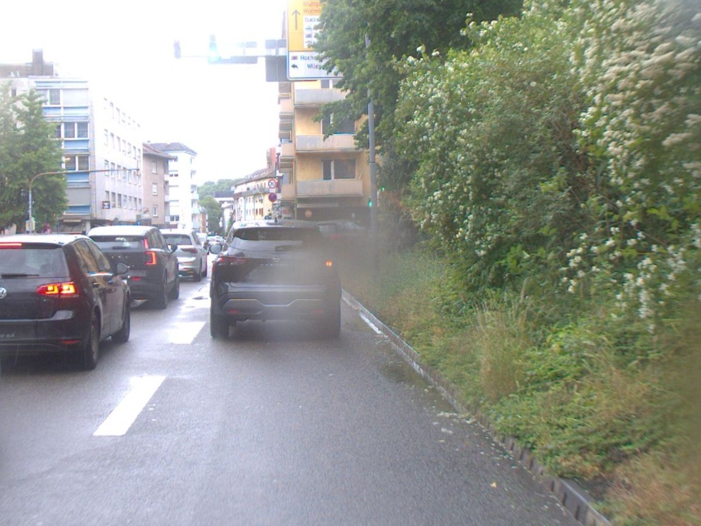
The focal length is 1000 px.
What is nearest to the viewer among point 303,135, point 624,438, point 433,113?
point 624,438

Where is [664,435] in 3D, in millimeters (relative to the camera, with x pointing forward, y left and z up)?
(5651, -1726, -901)

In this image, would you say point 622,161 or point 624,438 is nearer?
point 624,438

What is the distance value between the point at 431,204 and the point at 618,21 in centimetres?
535

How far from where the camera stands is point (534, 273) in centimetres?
866

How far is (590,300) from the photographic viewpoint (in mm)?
8315

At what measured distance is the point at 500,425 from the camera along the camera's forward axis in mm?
7099

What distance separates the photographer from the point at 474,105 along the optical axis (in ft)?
36.8

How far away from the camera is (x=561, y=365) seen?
290 inches

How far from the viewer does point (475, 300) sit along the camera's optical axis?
11.1 m

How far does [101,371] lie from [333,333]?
140 inches

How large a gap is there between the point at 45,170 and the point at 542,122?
65919 millimetres

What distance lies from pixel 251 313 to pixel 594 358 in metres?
6.60

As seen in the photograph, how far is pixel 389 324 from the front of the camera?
14.6 metres

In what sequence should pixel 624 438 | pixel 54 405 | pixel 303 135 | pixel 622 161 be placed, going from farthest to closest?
pixel 303 135 → pixel 54 405 → pixel 622 161 → pixel 624 438

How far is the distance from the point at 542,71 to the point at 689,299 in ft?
12.2

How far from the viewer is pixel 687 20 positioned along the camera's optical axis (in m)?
6.53

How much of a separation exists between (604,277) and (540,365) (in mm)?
1352

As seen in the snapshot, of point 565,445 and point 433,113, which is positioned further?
point 433,113

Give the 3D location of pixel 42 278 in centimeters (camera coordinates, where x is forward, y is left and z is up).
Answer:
(1024, 320, -16)

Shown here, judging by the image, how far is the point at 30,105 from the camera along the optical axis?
237 ft

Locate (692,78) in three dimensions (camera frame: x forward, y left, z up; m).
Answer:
(6.41, -2.15, 1.11)
